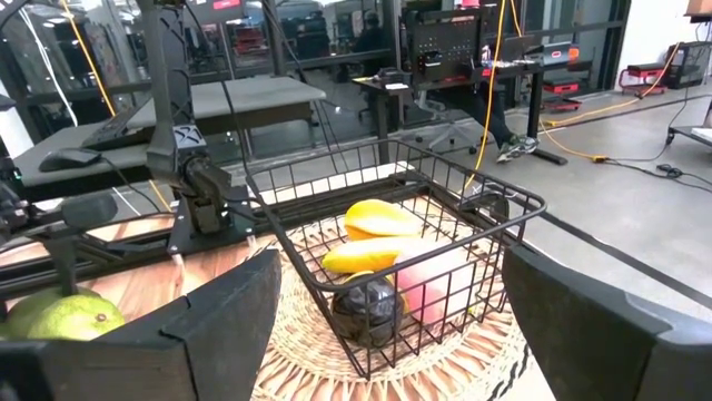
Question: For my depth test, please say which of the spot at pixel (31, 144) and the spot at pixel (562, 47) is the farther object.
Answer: The spot at pixel (31, 144)

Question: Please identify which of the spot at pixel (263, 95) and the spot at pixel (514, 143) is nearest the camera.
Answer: The spot at pixel (263, 95)

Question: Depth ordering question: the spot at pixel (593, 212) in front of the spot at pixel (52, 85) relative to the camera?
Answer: Yes

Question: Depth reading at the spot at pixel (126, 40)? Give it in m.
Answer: 2.98 meters

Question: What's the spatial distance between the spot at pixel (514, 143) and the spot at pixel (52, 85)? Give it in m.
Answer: 3.78 meters

